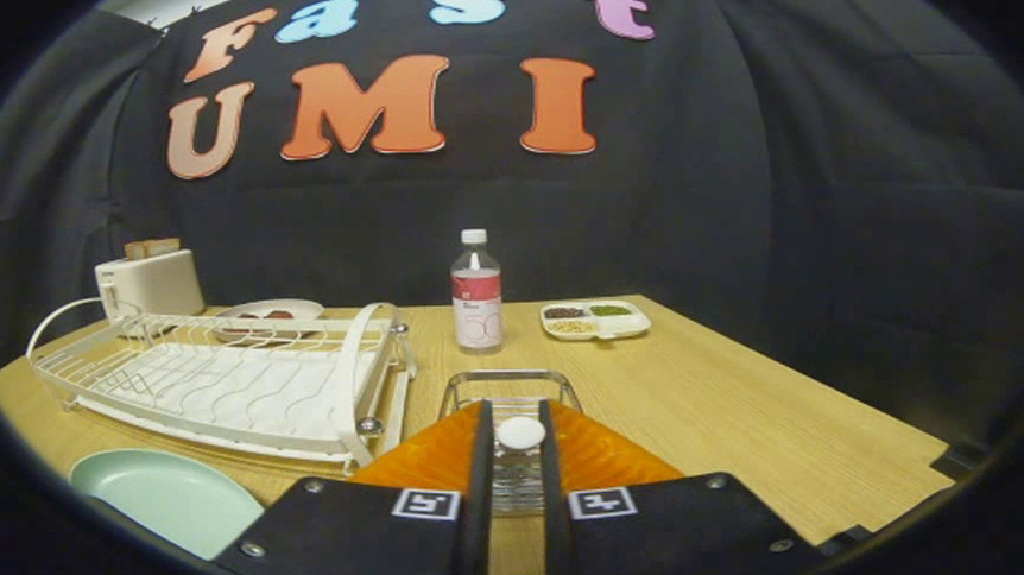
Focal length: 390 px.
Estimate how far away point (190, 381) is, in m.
0.320
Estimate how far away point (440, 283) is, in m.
0.748
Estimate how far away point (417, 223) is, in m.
0.724
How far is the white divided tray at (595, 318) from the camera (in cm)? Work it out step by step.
True size ~ 16.4 cm
Edges: (542, 322), (649, 318)
Size in pixels = sqrt((649 - 542)**2 + (322 - 318)**2) = 107 px
Distance = focal length * true size / size in pixels = 390 * 16.4 / 107 = 59.8 cm
